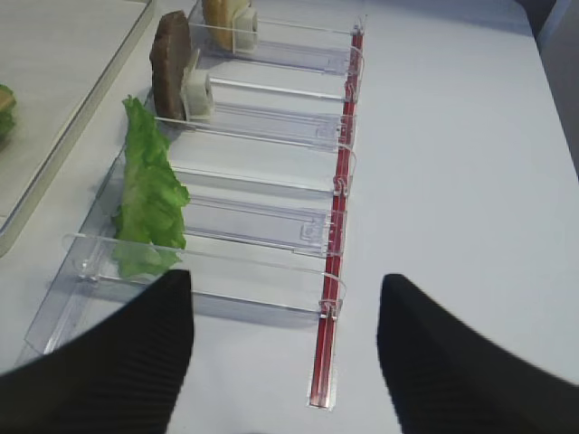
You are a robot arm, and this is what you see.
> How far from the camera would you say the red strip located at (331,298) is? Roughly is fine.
~31cm
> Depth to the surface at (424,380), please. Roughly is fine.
~9cm
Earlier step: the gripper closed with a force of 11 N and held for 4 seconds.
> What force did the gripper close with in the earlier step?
The gripper closed with a force of 11 N.
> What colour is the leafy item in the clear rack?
Bright green
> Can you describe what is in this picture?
A clear plastic rack with several slots sits on a white surface, holding a green leaf and some brown and pale food-like pieces at its left side, with the dark tips of a gripper at the bottom.
